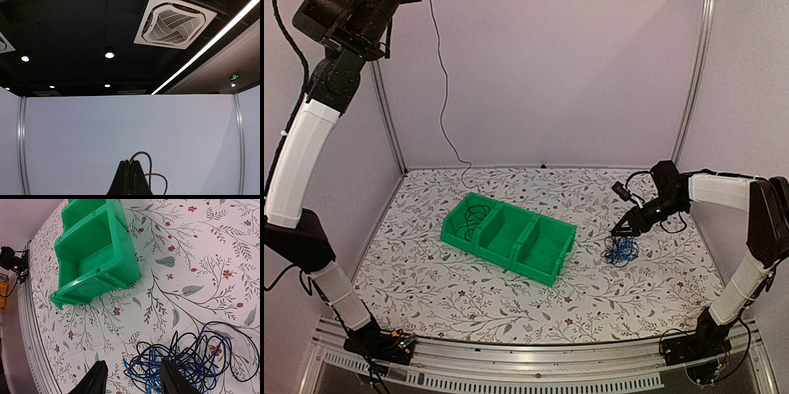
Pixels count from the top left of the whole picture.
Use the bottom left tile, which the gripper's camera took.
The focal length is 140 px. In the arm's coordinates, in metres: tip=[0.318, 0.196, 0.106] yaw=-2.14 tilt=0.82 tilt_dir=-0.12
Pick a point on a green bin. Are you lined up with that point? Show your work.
Green bin: at (97, 260)
Where the gripper would land if lowered vertically: (162, 350)
Offset right in the picture ≈ -0.119 m
Offset up in the picture ≈ 0.171 m
Picture right, in the arm's axes = (cos(yaw), sin(yaw)) = (cos(-2.14), sin(-2.14)) = (-0.539, -0.842)
Picture up, in the arm's axes = (-sin(yaw), cos(yaw)) = (0.842, -0.539)
Move = offset right × picture right + offset up × picture up = -0.119 × (-0.539, -0.842) + 0.171 × (0.842, -0.539) = (0.208, 0.008) m
Target = tip + move = (0.318, 0.196) + (0.208, 0.008) = (0.526, 0.204) m
Distance to move = √(0.208² + 0.008²) = 0.208 m
Lined up (within 0.02 m)? 0.208 ≥ 0.02, so no
